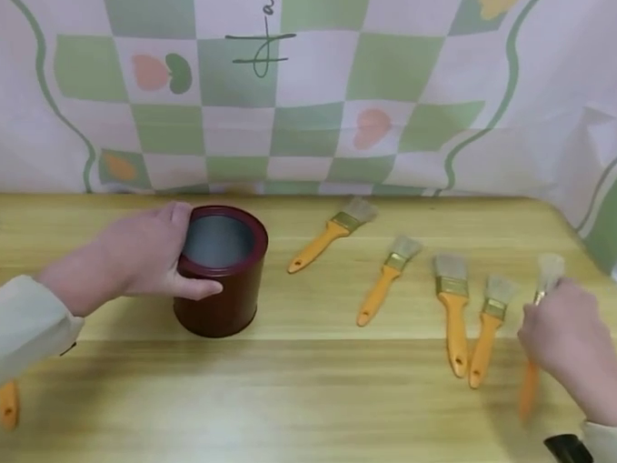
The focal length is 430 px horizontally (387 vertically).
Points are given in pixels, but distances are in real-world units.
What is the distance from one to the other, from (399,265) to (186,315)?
0.29 m

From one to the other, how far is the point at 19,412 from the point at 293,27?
507mm

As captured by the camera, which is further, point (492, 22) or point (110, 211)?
point (110, 211)

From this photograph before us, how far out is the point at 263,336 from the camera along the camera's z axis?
49.9cm

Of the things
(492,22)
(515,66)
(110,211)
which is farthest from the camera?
(110,211)

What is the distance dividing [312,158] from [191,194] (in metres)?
0.20

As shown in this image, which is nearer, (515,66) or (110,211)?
(515,66)

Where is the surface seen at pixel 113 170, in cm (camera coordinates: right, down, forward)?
(-28.1, -9.9, 59.4)

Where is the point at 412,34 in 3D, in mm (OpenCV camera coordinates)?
(102, -220, 465)

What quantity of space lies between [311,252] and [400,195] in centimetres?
21.0

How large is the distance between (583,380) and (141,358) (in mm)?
392

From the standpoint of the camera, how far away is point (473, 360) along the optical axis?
1.718 ft

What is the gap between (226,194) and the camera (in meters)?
0.68

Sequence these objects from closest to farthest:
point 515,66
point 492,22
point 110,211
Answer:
point 492,22
point 515,66
point 110,211

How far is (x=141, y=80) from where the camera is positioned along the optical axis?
1.489ft

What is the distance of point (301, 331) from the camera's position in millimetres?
511

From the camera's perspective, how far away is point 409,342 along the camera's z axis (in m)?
0.53

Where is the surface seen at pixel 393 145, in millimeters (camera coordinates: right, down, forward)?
(106, -122, 590)

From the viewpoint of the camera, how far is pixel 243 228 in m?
0.43

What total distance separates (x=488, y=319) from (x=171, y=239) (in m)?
0.40

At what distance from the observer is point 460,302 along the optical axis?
57.7 cm

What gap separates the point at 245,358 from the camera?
47.2 cm
